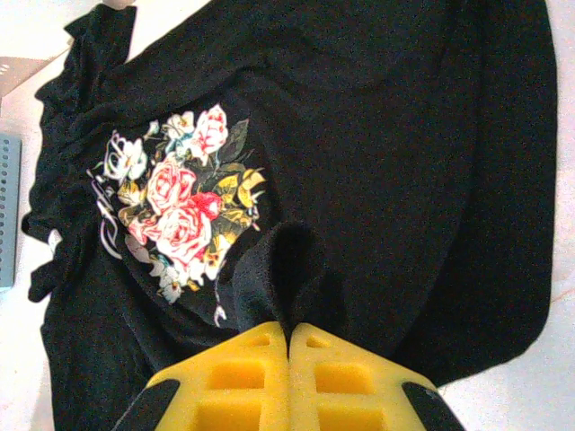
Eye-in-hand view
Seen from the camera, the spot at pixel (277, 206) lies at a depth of 0.296 m.
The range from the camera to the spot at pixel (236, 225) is 0.318 m.
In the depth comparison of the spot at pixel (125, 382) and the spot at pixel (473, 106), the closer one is the spot at pixel (473, 106).
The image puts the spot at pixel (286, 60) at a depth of 0.313 m.
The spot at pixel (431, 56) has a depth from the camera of 0.241 m.
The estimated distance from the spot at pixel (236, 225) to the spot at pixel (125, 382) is 0.212 m.
